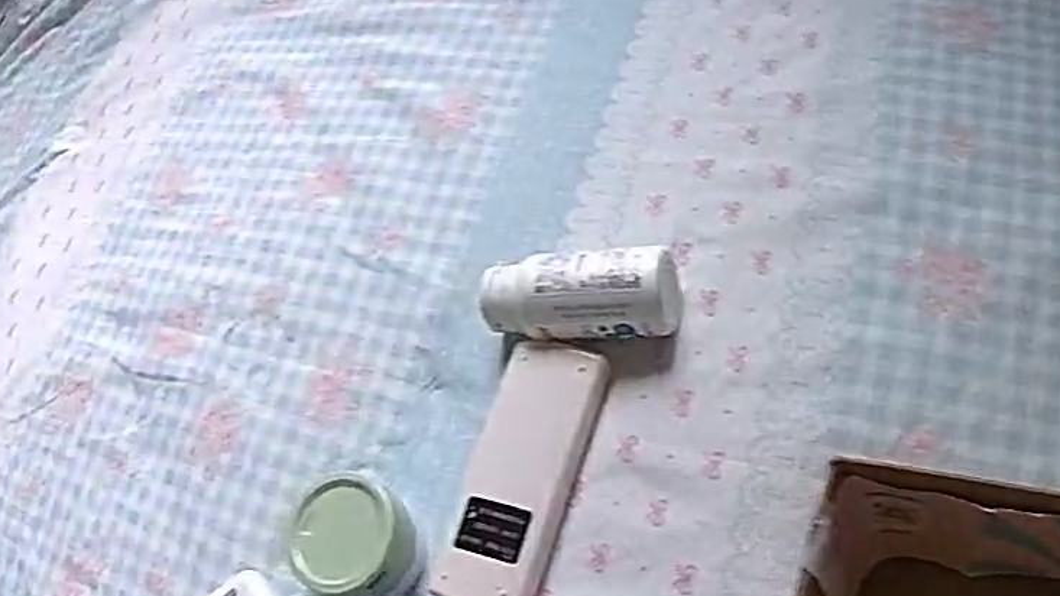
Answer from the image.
For the white bottle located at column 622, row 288 to reach the green-lidded jar, which vertical direction in the image does it need to move? down
To place the cardboard box located at column 984, row 563 at the horizontal centre of the image, should we move it left or right? left
If the cardboard box located at column 984, row 563 were picked up and set down at the green-lidded jar, which way would it have moved across the image: left or right? left
Keeping the cardboard box located at column 984, row 563 where it is, which way must the white bottle be moved to reach it, right or left? right
If the fingers spread to 0.02 m, is the white bottle narrow enough for them? no
Which way does the cardboard box located at column 984, row 563 have to go in the picture to reach the white bottle? Up or down? up
